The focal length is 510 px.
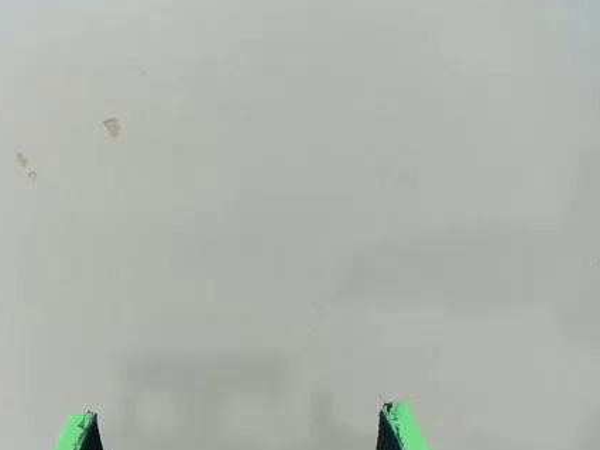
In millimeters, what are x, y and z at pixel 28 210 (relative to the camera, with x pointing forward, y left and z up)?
(258, 150, 10)

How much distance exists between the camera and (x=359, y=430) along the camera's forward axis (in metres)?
0.232

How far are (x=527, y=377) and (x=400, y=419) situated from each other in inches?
5.80

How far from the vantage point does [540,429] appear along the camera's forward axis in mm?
230

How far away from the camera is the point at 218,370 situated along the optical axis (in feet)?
0.784

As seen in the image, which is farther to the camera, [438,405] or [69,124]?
[69,124]

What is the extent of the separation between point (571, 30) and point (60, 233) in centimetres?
33.1

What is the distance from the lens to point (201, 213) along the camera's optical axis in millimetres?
257

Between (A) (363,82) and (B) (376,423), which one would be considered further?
(A) (363,82)

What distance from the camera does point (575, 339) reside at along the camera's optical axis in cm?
24.0

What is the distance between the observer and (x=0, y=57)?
0.283 m

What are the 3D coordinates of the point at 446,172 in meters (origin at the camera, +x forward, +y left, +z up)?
(0.259, -0.077, 0.028)

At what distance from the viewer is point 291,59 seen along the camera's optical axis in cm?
27.5

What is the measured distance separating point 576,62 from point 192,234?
0.251m

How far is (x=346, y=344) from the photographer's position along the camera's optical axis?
241 mm

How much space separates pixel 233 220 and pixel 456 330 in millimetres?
124

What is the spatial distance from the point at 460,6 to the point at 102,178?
232 mm

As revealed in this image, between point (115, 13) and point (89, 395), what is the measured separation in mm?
227

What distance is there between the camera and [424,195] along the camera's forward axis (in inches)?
10.11

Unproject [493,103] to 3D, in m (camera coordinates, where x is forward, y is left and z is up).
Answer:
(0.268, -0.109, 0.068)
